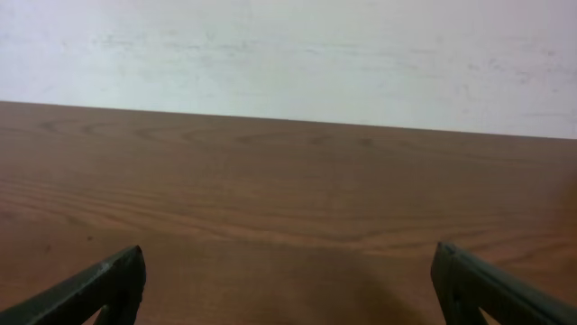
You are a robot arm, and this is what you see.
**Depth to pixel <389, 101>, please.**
56.0 centimeters

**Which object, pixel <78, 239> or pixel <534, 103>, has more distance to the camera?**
pixel <534, 103>

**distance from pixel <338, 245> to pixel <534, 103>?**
50.0 centimeters

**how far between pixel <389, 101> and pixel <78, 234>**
52.8 centimeters

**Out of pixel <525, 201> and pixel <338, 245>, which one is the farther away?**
pixel <525, 201>

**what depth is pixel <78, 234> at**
31.9 centimeters

